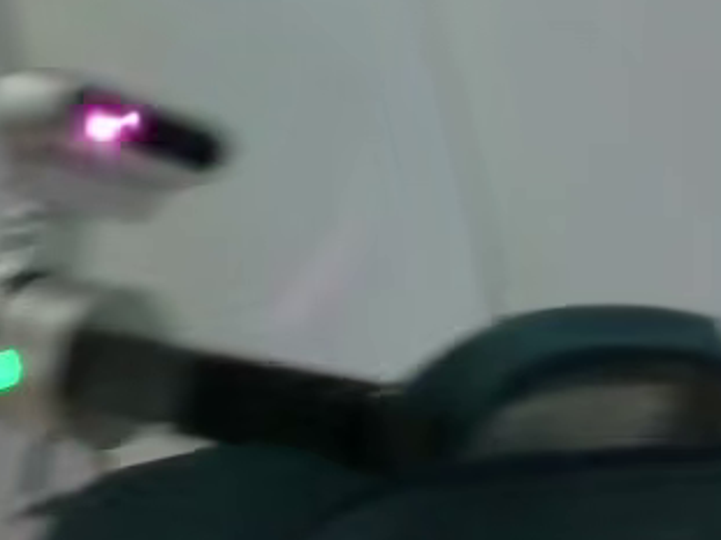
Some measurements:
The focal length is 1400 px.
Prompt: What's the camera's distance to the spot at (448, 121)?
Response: 88.2 centimeters

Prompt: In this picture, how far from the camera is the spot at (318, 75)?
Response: 100.1 centimeters

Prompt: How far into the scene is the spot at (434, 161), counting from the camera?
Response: 90.4 centimeters

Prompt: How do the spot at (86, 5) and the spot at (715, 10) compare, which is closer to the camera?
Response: the spot at (715, 10)

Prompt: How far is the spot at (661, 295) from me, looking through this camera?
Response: 75.4 centimeters

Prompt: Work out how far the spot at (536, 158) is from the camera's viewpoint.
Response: 81.7 centimeters

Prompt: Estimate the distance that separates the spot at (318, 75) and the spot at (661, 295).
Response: 34.6 centimeters

